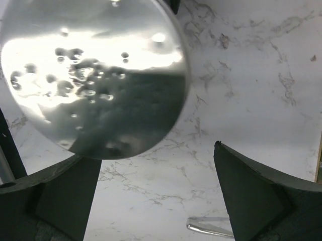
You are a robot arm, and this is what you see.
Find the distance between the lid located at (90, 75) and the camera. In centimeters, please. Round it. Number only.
8

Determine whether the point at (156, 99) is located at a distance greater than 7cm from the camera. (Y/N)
Y

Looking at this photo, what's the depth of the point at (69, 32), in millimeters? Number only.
77

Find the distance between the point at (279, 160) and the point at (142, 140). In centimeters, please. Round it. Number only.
20

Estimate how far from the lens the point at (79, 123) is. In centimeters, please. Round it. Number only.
9

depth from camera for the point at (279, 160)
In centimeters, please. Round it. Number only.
23

